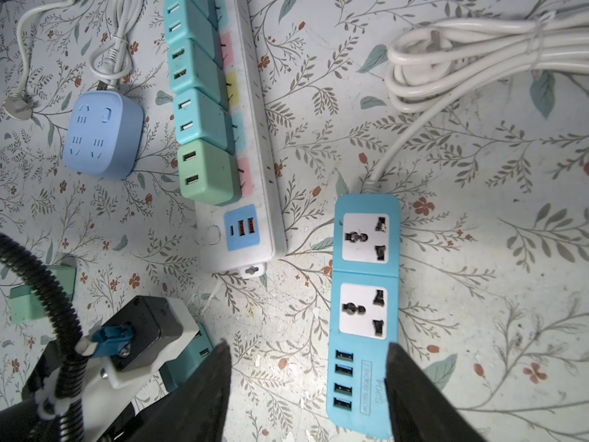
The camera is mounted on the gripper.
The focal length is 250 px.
<question>Which side edge of the image does the white power strip manage to be nearer to than the light-blue cube socket, right or left?</question>
<answer>right</answer>
<question>To put a marker next to the light-blue cube socket on the side nearest the white power strip, should it go on the left or right of the light-blue cube socket in the photo?</question>
<answer>right</answer>
<question>If a conveyor moved the mint-green plug sideways until it reached the gripper, would it carry the mint-green plug right or left in the camera image?</question>
<answer>right</answer>
<question>Which of the light-blue cube socket or the mint-green plug survives longer if the picture is cropped downward from its top?</question>
<answer>the mint-green plug</answer>
<question>If the mint-green plug were pushed sideways toward the image's nearest edge, would it go right or left?</question>
<answer>left</answer>
